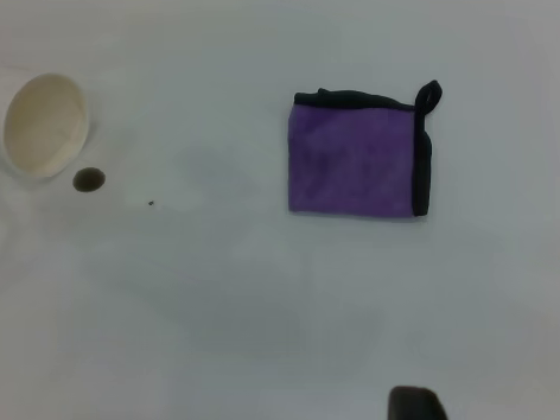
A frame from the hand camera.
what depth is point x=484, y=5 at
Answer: Roughly 68.9 cm.
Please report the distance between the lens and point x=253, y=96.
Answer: It's 64.5 cm away.
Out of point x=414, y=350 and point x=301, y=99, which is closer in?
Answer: Point x=414, y=350 is nearer the lens.
